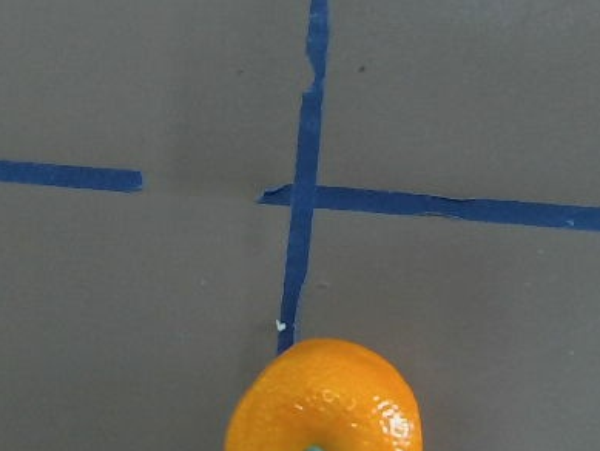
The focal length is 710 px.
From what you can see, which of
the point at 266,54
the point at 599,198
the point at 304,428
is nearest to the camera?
the point at 304,428

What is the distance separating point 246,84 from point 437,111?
0.279ft

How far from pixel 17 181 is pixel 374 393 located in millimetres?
186

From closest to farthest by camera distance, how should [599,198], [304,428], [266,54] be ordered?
[304,428]
[599,198]
[266,54]

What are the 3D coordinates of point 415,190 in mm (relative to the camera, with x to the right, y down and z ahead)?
(49, -15, 301)

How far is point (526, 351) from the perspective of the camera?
0.293 m

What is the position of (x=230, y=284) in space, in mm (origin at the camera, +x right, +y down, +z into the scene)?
(-29, 25, 314)

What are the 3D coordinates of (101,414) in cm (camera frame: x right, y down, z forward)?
(-8.4, 8.0, 32.2)

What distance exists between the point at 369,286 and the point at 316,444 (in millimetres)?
76

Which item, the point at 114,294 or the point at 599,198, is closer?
the point at 599,198

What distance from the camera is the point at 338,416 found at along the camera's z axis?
0.826 feet

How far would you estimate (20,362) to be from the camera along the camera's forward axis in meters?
0.329

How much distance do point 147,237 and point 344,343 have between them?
0.331 feet

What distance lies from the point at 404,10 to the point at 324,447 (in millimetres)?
181

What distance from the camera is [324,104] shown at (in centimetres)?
30.9

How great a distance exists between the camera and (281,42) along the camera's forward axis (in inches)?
12.30

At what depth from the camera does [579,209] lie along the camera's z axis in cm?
29.0

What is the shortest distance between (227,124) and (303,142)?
0.114ft

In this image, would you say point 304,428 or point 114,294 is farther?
point 114,294

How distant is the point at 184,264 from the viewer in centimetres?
31.7

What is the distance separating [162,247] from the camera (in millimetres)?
319

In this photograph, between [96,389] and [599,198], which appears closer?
[599,198]

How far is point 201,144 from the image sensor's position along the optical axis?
1.041 ft
